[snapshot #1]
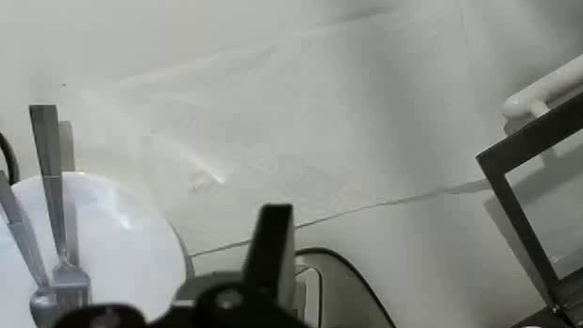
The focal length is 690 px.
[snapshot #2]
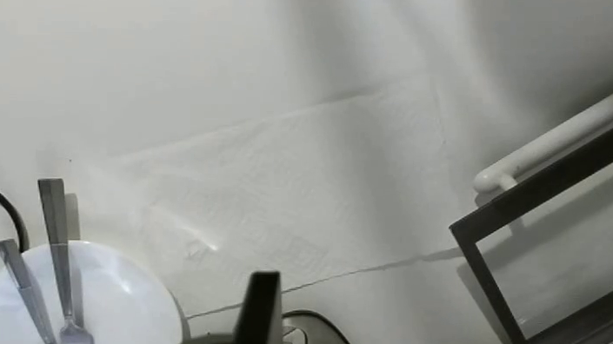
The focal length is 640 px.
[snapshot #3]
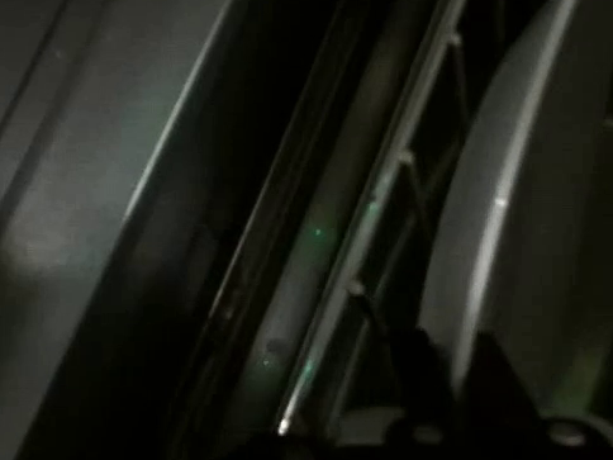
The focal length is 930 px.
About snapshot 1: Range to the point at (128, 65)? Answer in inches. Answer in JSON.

{"estimate_in": 21.3}

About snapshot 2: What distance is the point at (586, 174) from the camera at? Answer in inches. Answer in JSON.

{"estimate_in": 19.9}

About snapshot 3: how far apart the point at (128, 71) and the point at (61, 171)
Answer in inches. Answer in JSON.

{"estimate_in": 0.8}

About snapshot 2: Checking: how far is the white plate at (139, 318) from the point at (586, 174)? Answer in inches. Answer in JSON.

{"estimate_in": 15.8}

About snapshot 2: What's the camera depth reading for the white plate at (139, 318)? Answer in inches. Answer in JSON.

{"estimate_in": 22.3}

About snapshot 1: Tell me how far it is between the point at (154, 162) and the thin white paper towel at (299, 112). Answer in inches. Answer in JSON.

{"estimate_in": 4.8}

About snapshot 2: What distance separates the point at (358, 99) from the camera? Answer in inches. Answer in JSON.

{"estimate_in": 21.1}

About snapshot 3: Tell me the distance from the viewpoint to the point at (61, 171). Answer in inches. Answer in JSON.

{"estimate_in": 5.8}

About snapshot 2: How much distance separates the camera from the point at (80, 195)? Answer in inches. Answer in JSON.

{"estimate_in": 21.6}

